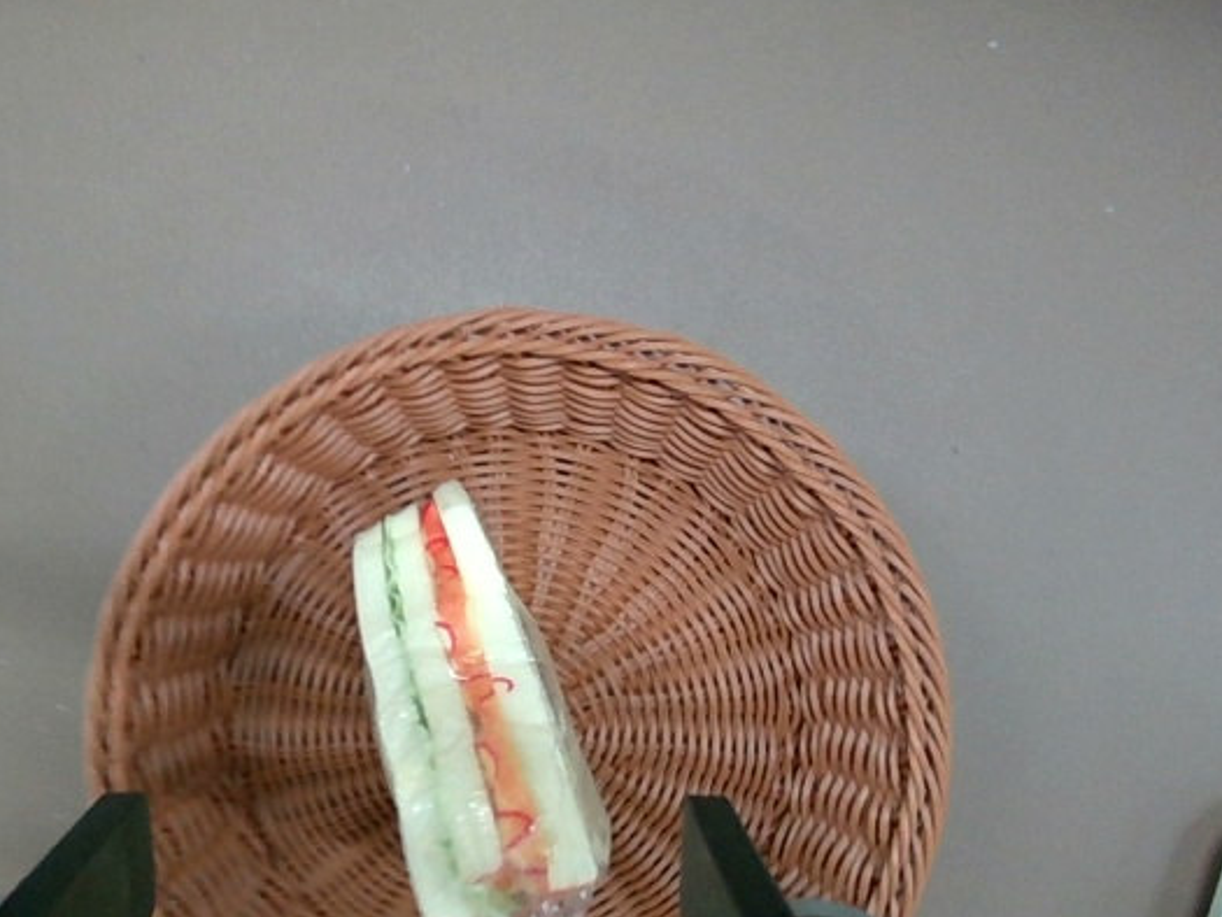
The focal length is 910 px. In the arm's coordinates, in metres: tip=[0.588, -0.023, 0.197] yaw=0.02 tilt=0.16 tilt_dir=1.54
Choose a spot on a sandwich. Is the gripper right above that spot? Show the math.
Sandwich: at (466, 731)
Spot straight below the gripper: (445, 695)
Error right in the image ≈ 0.006 m
Error up in the image ≈ -0.009 m
Image right, in the arm's axes = (cos(yaw), sin(yaw)) = (cos(0.02), sin(0.02)) = (1.000, 0.020)
Image up, in the arm's axes = (-sin(yaw), cos(yaw)) = (-0.020, 1.000)
Move = error right × image right + error up × image up = 0.006 × (1.000, 0.020) + (-0.009) × (-0.020, 1.000) = (0.006, -0.009) m
Goal = tip + move = (0.588, -0.023) + (0.006, -0.009) = (0.594, -0.032) m
Distance to move = √(0.006² + (-0.009)²) = 0.011 m
Lined up (within 0.02 m)? 0.011 < 0.02, so yes
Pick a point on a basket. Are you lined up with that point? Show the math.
Basket: at (741, 580)
Spot straight below the gripper: (445, 695)
Error right in the image ≈ 0.110 m
Error up in the image ≈ 0.027 m
Image right, in the arm's axes = (cos(yaw), sin(yaw)) = (cos(0.02), sin(0.02)) = (1.000, 0.020)
Image up, in the arm's axes = (-sin(yaw), cos(yaw)) = (-0.020, 1.000)
Move = error right × image right + error up × image up = 0.110 × (1.000, 0.020) + 0.027 × (-0.020, 1.000) = (0.109, 0.029) m
Goal = tip + move = (0.588, -0.023) + (0.109, 0.029) = (0.697, 0.006) m
Distance to move = √(0.109² + 0.029²) = 0.113 m
Lined up (within 0.02 m)? 0.113 ≥ 0.02, so no
